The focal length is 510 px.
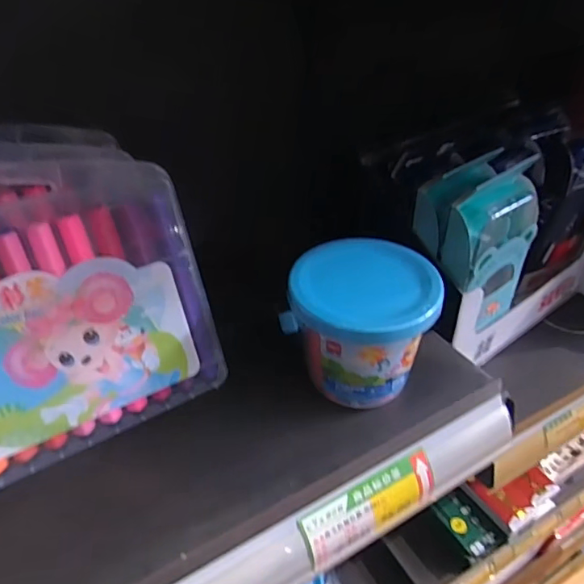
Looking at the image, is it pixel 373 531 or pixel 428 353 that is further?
pixel 428 353

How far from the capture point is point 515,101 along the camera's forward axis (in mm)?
522

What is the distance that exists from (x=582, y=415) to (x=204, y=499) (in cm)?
33.4

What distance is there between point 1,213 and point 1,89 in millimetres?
207

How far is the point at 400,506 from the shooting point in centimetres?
30.6

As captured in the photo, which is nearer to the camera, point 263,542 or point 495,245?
point 263,542

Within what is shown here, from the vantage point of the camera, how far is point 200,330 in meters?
0.331

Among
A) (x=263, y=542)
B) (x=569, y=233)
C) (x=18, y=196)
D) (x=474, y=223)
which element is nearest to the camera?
(x=263, y=542)

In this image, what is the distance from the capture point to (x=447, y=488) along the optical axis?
323 mm

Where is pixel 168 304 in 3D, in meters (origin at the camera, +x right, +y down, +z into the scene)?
(-0.075, 0.008, 0.313)

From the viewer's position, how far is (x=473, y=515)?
0.606 meters

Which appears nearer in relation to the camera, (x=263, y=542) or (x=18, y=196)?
(x=263, y=542)

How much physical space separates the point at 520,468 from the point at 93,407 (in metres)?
0.325

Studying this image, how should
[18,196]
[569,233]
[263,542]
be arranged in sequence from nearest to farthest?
[263,542]
[18,196]
[569,233]

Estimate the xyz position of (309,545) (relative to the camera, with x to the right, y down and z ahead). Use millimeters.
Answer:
(9, 138, 279)

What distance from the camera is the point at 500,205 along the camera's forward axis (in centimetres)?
35.7

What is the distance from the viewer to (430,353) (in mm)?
384

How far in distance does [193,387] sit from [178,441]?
3.5 cm

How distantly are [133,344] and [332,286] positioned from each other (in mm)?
124

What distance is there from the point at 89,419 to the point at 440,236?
266 mm

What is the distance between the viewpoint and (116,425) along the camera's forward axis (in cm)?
31.4

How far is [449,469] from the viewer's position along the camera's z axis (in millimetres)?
322

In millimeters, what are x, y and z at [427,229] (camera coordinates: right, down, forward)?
(101, -46, 381)
